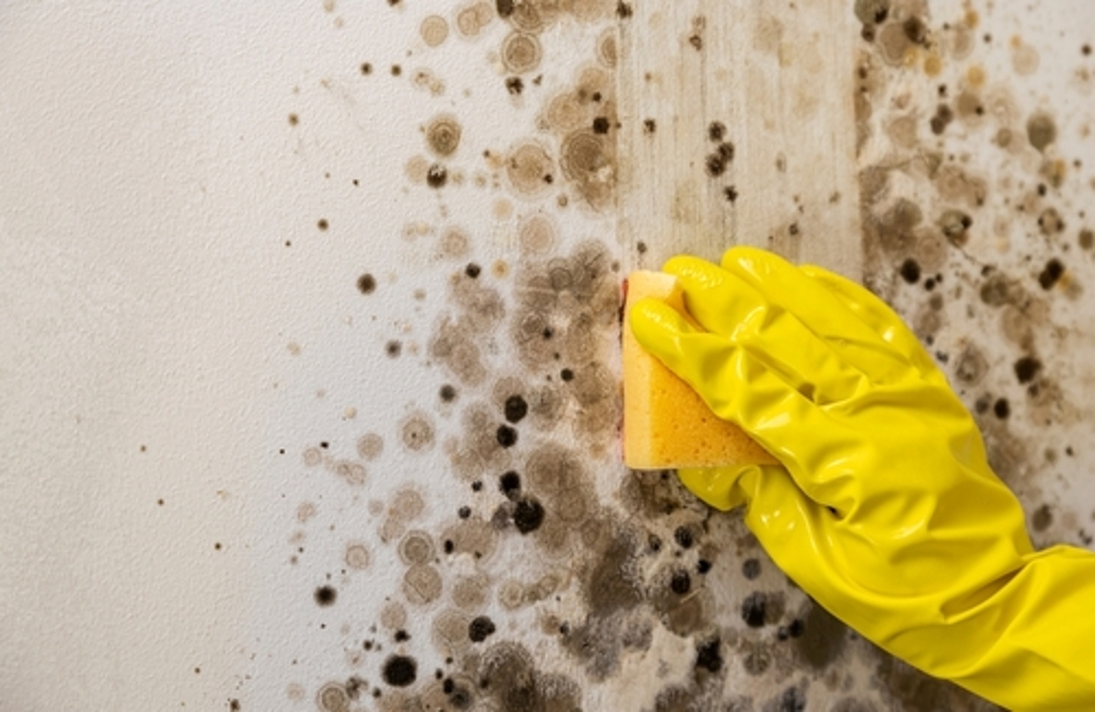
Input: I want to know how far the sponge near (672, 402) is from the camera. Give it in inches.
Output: 20 inches
